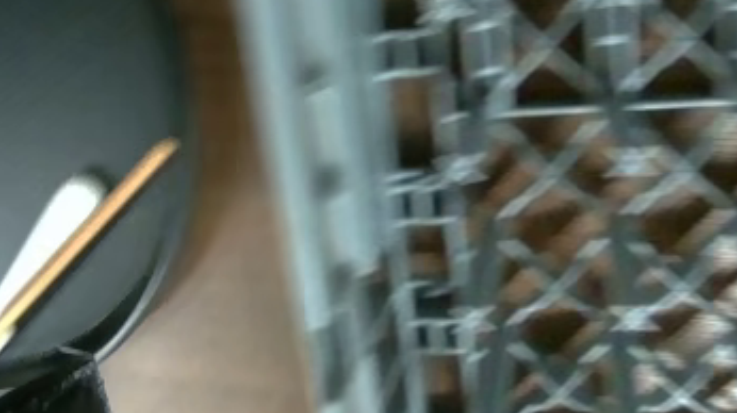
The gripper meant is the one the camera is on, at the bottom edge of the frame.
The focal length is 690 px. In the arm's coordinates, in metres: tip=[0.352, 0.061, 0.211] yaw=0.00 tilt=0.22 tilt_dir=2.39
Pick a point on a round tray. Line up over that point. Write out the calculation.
Round tray: at (30, 96)
Spot straight below the gripper: (515, 95)
Error right in the picture ≈ -0.239 m
Error up in the picture ≈ -0.013 m
Picture right, in the arm's axes = (cos(yaw), sin(yaw)) = (cos(0.00), sin(0.00)) = (1.000, 0.000)
Picture up, in the arm's axes = (-sin(yaw), cos(yaw)) = (0.000, 1.000)
Move = error right · picture right + error up · picture up = -0.239 · (1.000, 0.000) + (-0.013) · (0.000, 1.000) = (-0.239, -0.013) m
Goal = tip + move = (0.352, 0.061) + (-0.239, -0.013) = (0.113, 0.048) m
Length of the move = √((-0.239)² + (-0.013)²) = 0.239 m
Lined up before moving (within 0.02 m)? 0.239 ≥ 0.02, so no
